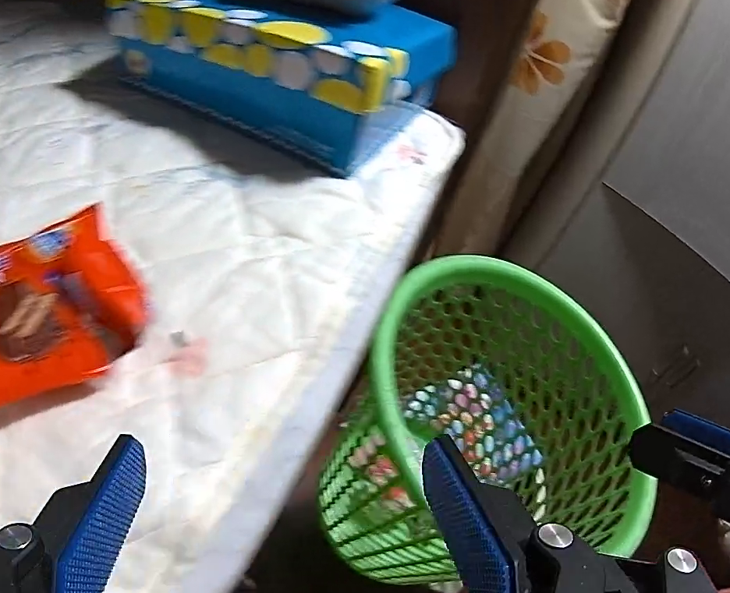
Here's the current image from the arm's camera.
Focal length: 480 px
**Question:** camera to the spot at (64, 234) distance pls
**Answer:** 19.9 centimeters

**Question:** How much distance separates the camera from the spot at (183, 171)?
**Answer:** 27.8 centimeters

**Question:** What's the z-distance of the spot at (622, 142) from the camera?
**Answer:** 57.6 centimeters

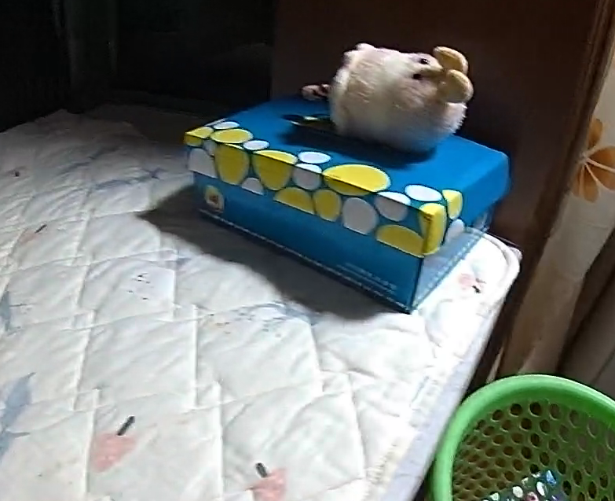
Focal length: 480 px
**Question:** camera to the spot at (393, 410) distance pls
**Answer:** 26.6 centimeters

**Question:** How much distance separates the camera from the spot at (42, 390)?
**Answer:** 26.8 centimeters

**Question:** What's the z-distance of the spot at (241, 174) from the camera?
**Answer:** 36.5 centimeters

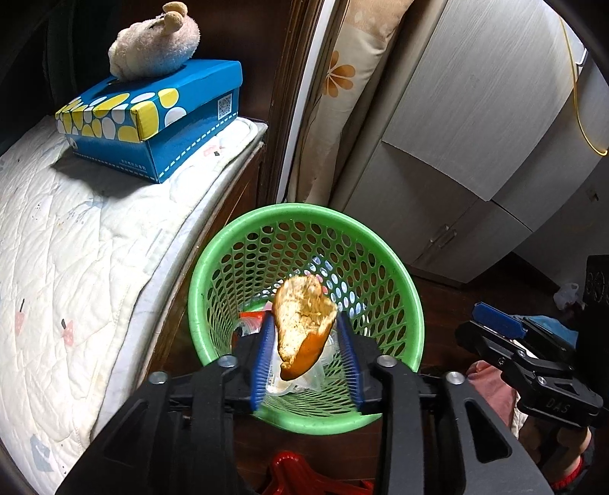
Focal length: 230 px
**Question:** camera to the spot at (432, 331) distance pls
**Answer:** 81.8 centimeters

**Question:** How much distance separates the camera from the spot at (360, 296)?
**Answer:** 36.7 centimeters

**Question:** What's the z-distance of the spot at (496, 343) from the camera?
**Answer:** 10.0 centimeters

